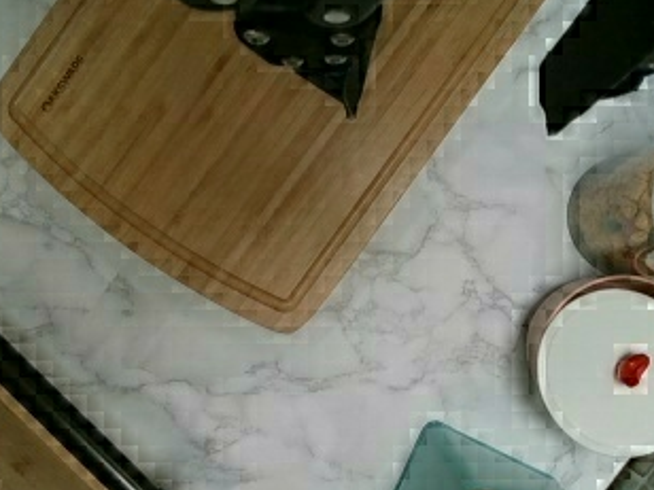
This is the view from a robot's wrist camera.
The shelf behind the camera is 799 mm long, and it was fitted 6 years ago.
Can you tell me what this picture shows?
A wooden cutting board lies on a pale marble-patterned surface, with black gripper parts at the top, a round white dish holding a small red item on the right, and part of a teal object at the bottom.
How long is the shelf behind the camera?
The shelf is 799 mm long.
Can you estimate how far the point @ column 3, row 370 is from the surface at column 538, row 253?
15.1 inches.
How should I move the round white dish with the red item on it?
Keep it level and lift it gently so the red item doesn't roll off.
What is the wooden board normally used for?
Chopping and slicing food
